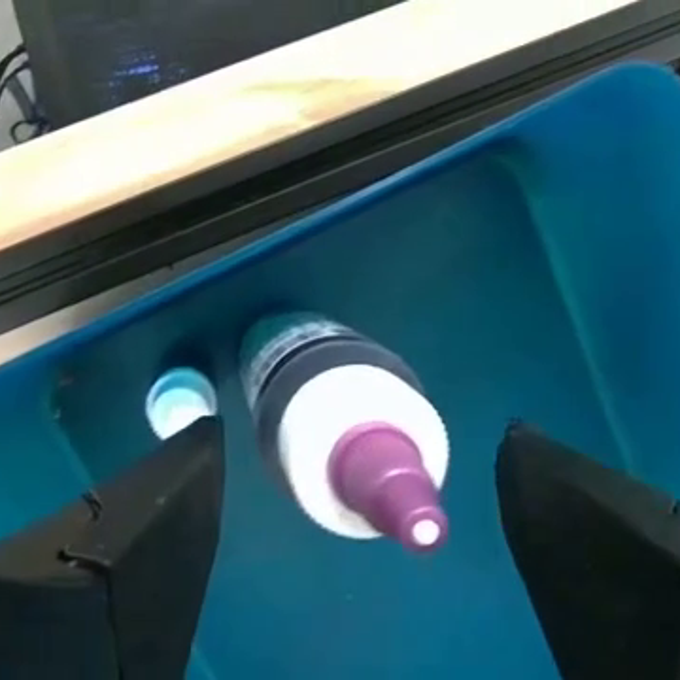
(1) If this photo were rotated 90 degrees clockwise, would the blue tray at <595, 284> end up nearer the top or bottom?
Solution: bottom
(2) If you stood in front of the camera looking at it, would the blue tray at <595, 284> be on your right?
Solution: no
